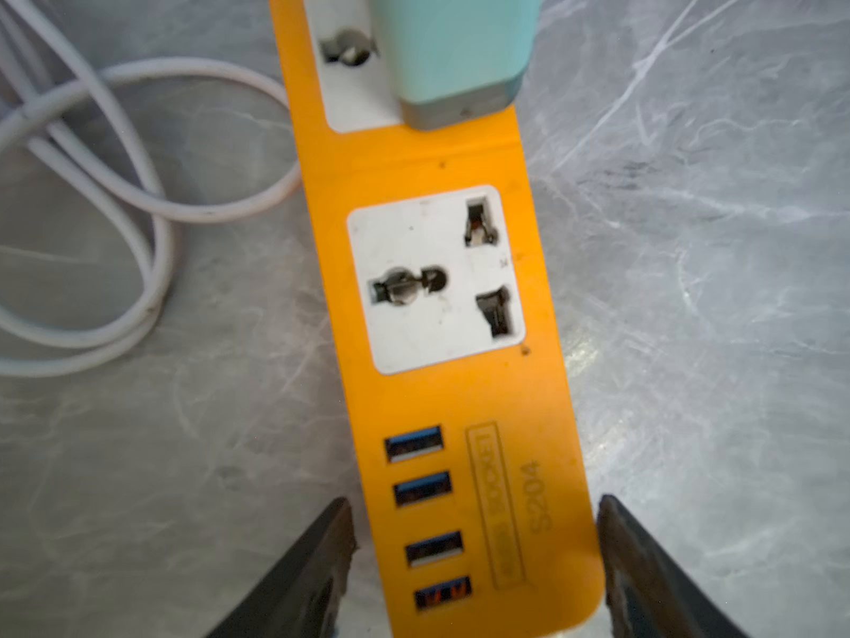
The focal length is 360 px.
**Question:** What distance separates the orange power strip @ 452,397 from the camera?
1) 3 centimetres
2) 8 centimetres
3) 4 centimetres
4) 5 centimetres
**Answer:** 2) 8 centimetres

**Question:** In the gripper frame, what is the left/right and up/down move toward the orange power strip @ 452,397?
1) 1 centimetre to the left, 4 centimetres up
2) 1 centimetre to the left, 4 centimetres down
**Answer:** 1) 1 centimetre to the left, 4 centimetres up

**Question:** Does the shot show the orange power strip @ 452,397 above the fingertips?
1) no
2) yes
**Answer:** 2) yes

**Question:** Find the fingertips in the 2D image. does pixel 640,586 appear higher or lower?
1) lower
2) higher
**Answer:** 1) lower

